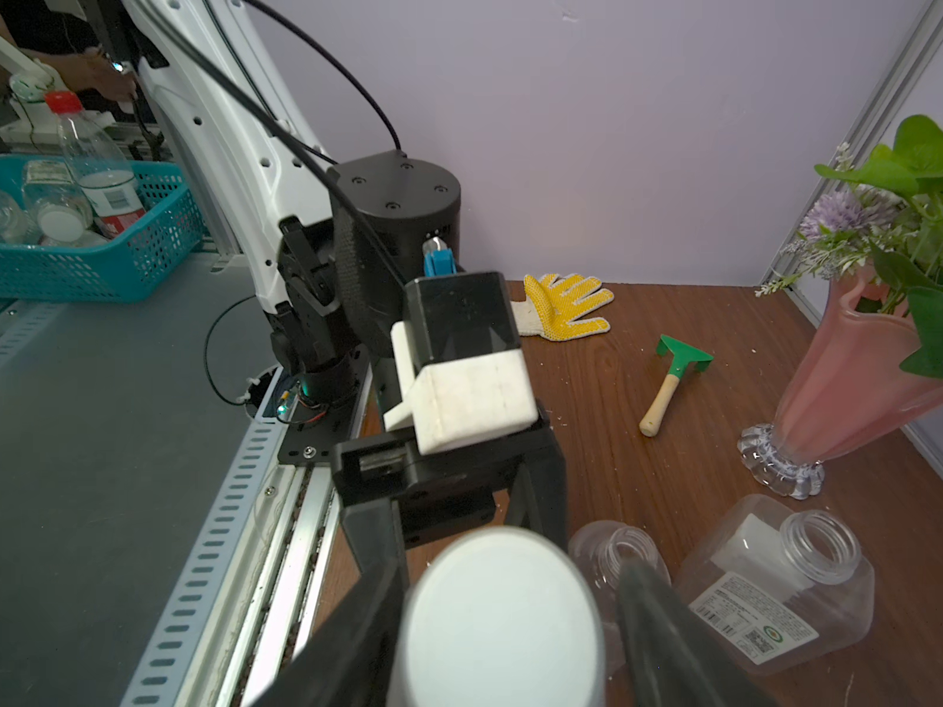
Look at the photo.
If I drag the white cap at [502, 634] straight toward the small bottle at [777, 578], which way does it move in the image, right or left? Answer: right
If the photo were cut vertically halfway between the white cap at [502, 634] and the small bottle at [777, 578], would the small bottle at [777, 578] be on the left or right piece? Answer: right
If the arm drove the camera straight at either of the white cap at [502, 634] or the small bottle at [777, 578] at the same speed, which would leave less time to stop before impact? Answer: the white cap
